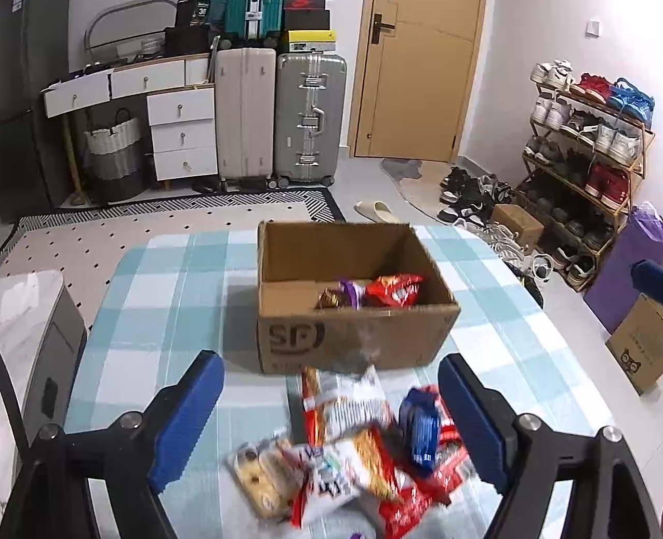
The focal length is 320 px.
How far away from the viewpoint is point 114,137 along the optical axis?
1423 mm

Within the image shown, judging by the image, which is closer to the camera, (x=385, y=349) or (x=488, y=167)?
(x=385, y=349)

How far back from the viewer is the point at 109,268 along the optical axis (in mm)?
1173

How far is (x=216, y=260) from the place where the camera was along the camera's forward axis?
1.682 feet

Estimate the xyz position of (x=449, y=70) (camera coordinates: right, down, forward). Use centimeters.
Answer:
(102.1, -172.6, 222.0)

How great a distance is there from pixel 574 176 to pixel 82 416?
94.18 inches

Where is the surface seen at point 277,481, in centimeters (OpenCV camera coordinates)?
(-5.1, 19.8, 24.6)

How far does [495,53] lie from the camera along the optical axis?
82.94 inches

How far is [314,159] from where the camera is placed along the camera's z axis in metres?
1.796

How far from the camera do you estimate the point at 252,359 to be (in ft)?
1.208

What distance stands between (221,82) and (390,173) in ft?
4.615

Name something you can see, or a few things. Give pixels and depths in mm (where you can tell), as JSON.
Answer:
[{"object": "open cardboard box", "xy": [356, 338], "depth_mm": 330}, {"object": "red bag", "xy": [395, 290], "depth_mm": 392}, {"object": "grey-white cabinet", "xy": [28, 338]}, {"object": "purple-brown pack", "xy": [340, 298]}, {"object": "tablecloth", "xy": [158, 317], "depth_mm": 398}]

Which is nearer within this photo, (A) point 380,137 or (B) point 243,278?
(B) point 243,278

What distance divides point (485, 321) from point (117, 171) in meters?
2.028

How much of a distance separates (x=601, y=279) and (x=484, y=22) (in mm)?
2413

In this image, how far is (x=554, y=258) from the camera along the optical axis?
5.499ft

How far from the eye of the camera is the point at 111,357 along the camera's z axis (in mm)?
333

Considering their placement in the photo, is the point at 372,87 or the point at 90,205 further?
the point at 372,87
